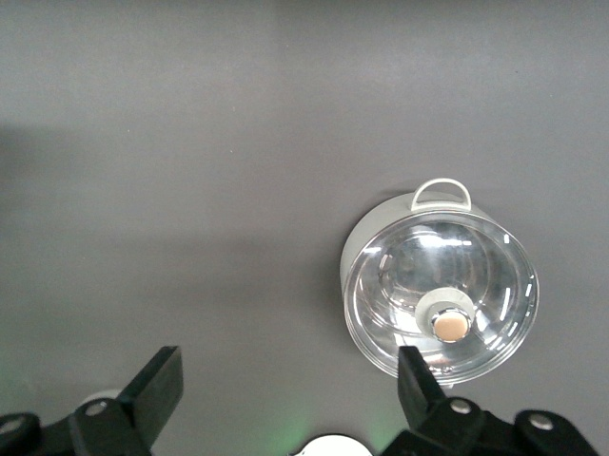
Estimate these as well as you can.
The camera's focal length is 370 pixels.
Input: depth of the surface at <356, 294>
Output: 47.9 cm
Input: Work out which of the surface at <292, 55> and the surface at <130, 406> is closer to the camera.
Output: the surface at <130, 406>
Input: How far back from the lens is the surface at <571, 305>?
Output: 58.3 cm
